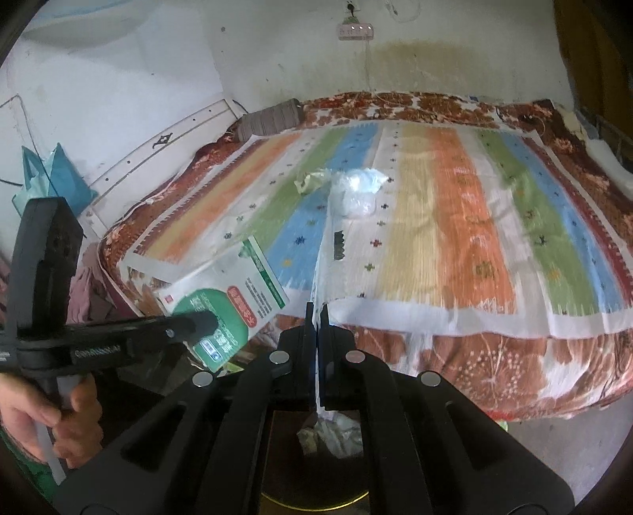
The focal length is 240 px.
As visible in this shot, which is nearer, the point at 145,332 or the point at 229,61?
the point at 145,332

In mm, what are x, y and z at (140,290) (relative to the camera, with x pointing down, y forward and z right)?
(111, 553, -488)

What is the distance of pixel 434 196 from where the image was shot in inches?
18.53

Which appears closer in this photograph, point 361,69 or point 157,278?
point 157,278

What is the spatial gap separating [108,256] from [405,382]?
972 mm

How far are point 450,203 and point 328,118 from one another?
0.832 metres

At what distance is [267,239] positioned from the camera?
494 millimetres

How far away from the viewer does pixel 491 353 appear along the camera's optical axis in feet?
0.753

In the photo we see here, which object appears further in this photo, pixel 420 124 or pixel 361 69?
pixel 361 69

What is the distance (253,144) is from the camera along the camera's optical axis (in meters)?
1.083

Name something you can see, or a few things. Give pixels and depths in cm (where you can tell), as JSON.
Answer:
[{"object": "striped bedspread", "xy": [455, 222], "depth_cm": 40.0}, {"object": "grey pillow", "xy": [273, 117], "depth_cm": 115.5}, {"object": "crumpled clear plastic bag", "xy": [359, 192]}, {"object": "blue bag", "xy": [51, 178]}, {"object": "bin", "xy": [316, 499]}, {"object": "yellowish wrapper", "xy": [306, 180], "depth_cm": 57.4}]

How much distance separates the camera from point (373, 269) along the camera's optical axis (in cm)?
36.5

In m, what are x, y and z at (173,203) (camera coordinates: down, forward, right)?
(-0.177, 0.797, -0.530)

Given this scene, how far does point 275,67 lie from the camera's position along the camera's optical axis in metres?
1.128

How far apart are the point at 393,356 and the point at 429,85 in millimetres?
1236

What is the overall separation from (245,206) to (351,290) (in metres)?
0.405

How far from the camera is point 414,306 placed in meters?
0.302

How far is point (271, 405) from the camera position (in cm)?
6.2
